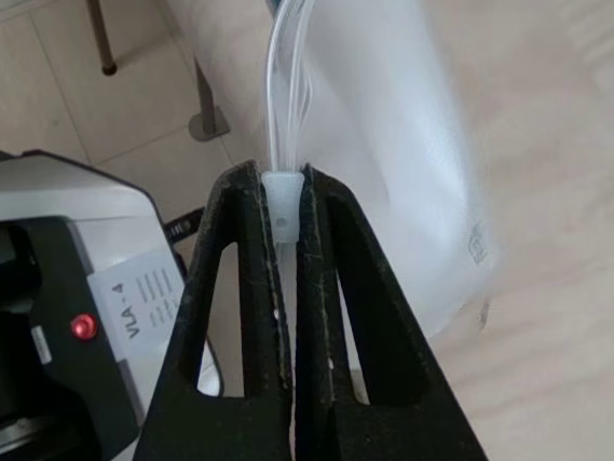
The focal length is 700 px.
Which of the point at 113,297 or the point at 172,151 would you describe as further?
the point at 172,151

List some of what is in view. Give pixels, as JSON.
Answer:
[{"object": "bag", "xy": [405, 137]}]

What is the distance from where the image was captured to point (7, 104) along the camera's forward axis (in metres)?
1.082

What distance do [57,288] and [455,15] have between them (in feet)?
1.967

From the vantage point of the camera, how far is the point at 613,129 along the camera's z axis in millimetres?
289

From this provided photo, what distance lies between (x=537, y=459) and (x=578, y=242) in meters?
0.082

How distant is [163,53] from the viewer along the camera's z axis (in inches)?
43.66

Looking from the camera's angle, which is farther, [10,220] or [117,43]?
[117,43]

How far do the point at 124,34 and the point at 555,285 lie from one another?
996 mm

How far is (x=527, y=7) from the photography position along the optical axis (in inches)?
11.81

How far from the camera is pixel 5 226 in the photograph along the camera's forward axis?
29.96 inches

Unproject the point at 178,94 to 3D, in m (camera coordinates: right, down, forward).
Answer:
(-0.211, -0.220, 1.093)

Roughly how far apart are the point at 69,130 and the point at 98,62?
0.126m

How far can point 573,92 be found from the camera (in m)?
0.292

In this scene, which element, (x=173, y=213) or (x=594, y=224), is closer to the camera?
(x=594, y=224)

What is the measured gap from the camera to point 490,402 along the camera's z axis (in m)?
0.261

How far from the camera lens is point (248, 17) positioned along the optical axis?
29.6 cm

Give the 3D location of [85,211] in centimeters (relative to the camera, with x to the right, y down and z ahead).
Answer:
(-26.0, -2.3, 78.0)
